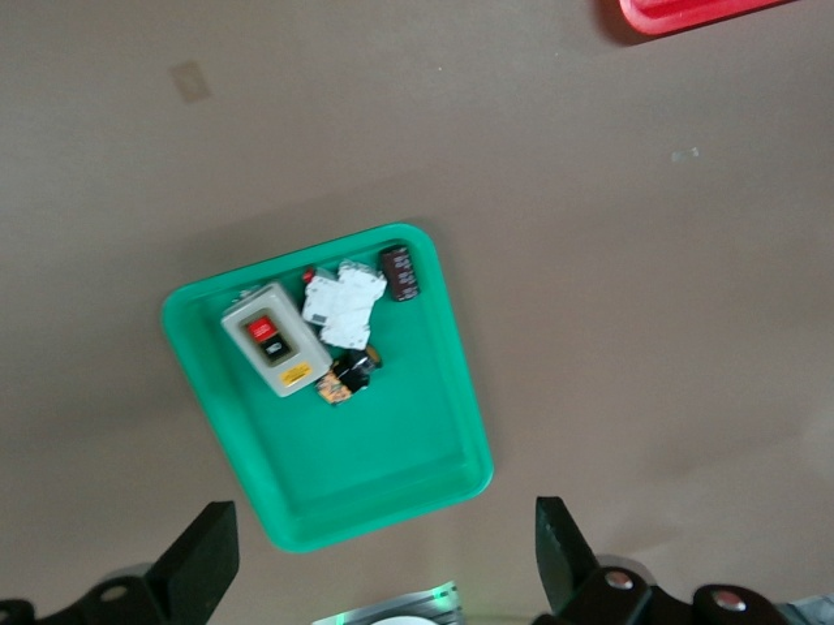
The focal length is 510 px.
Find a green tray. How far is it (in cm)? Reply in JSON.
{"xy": [329, 474], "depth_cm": 58.0}
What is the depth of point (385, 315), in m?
0.52
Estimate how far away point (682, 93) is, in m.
0.49
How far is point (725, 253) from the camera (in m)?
0.56
